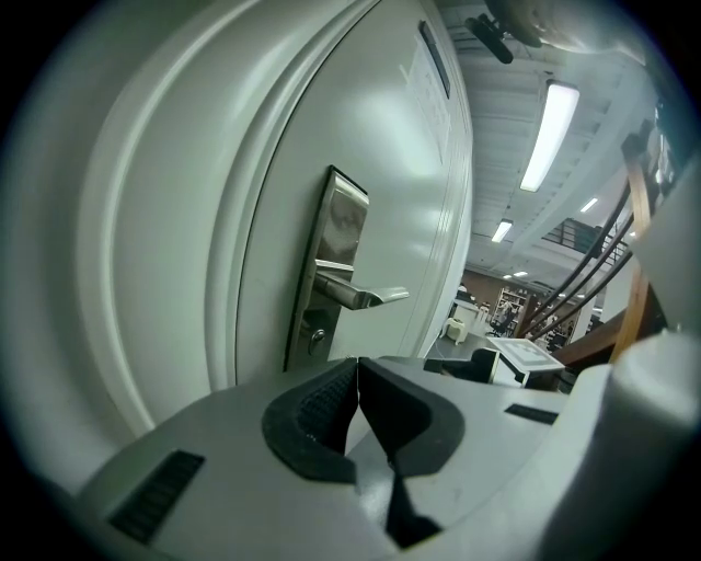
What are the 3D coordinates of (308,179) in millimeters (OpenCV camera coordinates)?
(-43, -94, 142)

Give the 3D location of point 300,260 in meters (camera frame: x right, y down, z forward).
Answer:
(-0.054, -0.017, 0.165)

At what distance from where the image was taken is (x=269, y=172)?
0.114m

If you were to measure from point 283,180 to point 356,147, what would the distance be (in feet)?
0.359

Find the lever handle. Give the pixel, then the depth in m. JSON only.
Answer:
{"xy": [367, 296], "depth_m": 0.160}

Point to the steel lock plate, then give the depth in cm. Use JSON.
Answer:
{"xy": [331, 236], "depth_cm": 17.2}

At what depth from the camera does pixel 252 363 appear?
0.147m

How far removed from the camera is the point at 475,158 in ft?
4.564

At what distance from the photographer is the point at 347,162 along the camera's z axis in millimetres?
170

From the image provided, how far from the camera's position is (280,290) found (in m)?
0.156

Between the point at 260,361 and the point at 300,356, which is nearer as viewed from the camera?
the point at 260,361

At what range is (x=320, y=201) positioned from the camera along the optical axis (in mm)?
161

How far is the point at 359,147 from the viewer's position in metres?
0.176

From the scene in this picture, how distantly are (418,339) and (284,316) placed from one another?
917mm

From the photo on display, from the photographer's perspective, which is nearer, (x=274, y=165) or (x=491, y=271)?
(x=274, y=165)

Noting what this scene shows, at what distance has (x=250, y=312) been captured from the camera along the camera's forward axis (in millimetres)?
136

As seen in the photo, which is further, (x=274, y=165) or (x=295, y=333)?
(x=295, y=333)

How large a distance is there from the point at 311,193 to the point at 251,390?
6.37 inches

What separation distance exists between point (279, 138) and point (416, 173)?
1.005 feet
